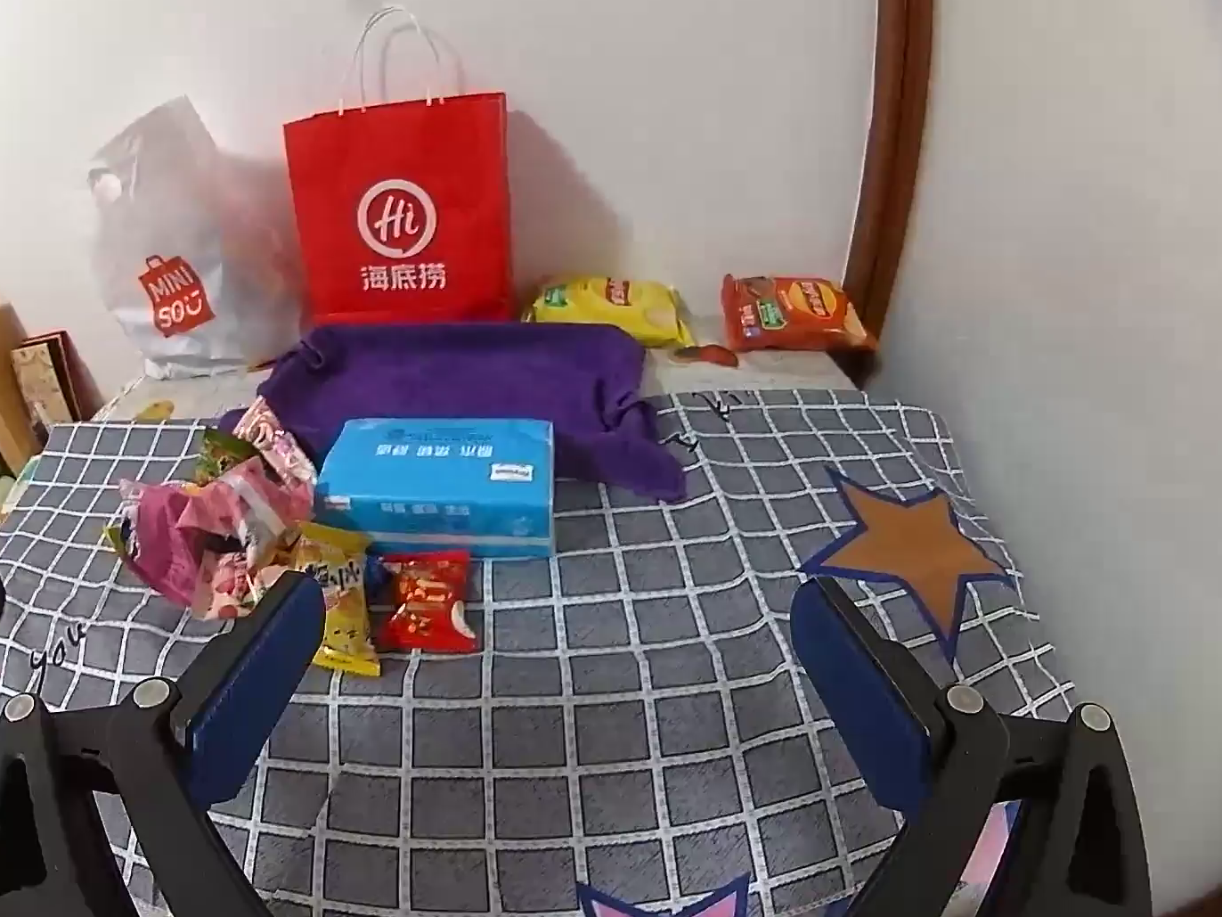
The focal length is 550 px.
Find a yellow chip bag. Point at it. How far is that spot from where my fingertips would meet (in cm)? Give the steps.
Where the fingertips would meet: at (562, 572), depth ≈ 12.9 cm
Yellow chip bag: at (639, 306), depth ≈ 61.0 cm
Ahead = object depth - fingertip depth = 61.0 - 12.9 = 48.1 cm
Right of the fingertips ≈ 9.1 cm
Down from the fingertips ≈ -16.6 cm
Total distance = √(ahead² + right² + down²) = √(48.1² + 9.1² + (-16.6)²) = 51.7 cm
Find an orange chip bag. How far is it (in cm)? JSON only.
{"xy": [768, 310], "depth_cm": 61.5}
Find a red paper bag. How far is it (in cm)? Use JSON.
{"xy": [396, 190], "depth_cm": 49.9}
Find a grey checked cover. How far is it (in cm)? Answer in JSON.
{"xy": [634, 740], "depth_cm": 24.6}
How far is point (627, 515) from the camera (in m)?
0.387
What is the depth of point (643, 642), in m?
0.301
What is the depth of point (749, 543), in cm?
36.0
